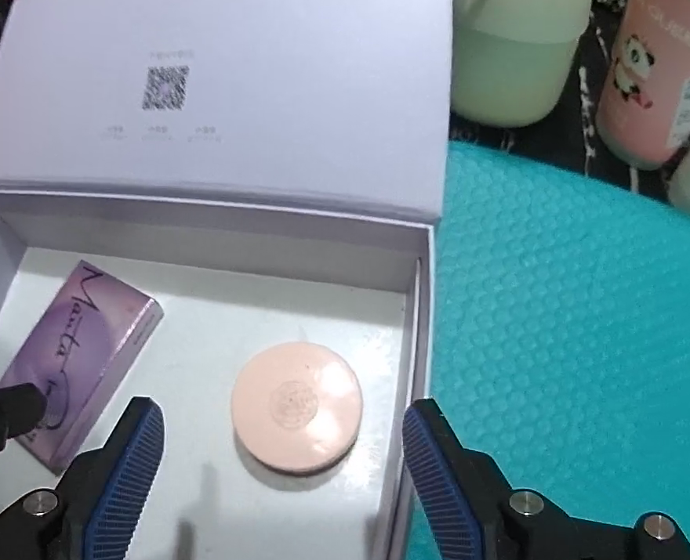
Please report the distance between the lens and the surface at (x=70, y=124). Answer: 18.0cm
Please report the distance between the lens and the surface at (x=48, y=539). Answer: 6.1cm
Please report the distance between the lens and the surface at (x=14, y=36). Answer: 18.2cm
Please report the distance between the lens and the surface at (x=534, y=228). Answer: 22.8cm
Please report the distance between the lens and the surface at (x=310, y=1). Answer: 16.9cm
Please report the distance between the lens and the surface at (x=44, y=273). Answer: 22.6cm
